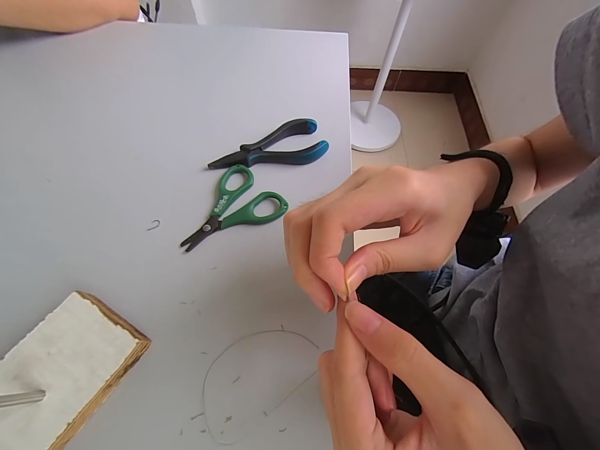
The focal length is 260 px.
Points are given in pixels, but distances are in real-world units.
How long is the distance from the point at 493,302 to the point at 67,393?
0.353 m

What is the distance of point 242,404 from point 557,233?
254 millimetres

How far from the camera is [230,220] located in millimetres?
241

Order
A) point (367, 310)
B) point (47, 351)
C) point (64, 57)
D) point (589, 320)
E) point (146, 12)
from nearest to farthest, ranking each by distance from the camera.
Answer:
point (367, 310), point (589, 320), point (47, 351), point (64, 57), point (146, 12)

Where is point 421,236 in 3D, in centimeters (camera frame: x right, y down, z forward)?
(6.6, 0.6, 14.5)

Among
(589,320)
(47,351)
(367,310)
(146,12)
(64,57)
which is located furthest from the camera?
(146,12)

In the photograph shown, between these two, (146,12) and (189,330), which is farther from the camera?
(146,12)

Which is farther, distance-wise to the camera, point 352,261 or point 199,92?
point 199,92

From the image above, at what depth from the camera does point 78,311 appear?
0.190 metres

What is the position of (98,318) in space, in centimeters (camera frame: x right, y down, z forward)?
(-14.4, 6.7, 18.9)

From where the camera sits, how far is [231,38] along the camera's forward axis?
40.6 centimetres

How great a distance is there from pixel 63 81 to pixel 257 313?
51.1 centimetres

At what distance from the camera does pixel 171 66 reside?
0.462m

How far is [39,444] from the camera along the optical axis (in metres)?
0.156

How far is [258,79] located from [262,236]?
1.159 feet

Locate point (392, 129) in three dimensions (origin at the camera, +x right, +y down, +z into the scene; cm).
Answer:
(50.5, -51.9, 144.2)

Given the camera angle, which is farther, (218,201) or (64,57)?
(64,57)

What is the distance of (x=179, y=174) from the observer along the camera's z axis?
0.624m

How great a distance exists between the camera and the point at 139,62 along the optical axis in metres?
0.449

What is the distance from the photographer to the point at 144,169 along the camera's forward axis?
0.582m

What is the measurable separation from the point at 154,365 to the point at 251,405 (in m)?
0.077

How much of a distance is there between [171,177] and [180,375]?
52.7 cm

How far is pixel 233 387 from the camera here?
0.187 metres
